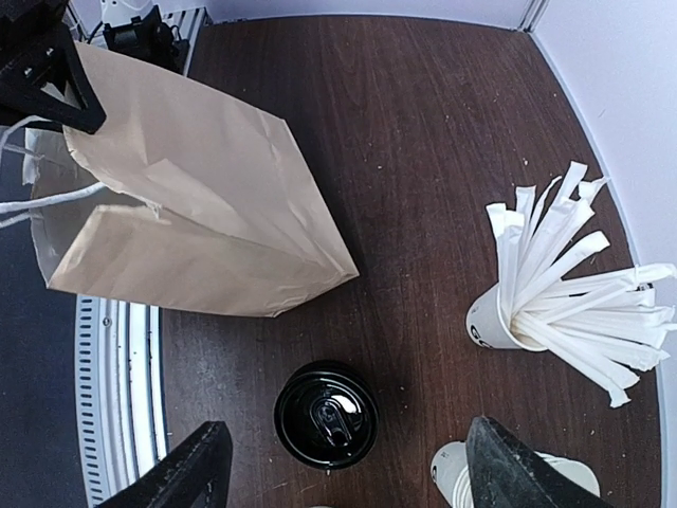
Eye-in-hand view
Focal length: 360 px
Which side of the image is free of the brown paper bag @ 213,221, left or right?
right

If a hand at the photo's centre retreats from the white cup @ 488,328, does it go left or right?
left

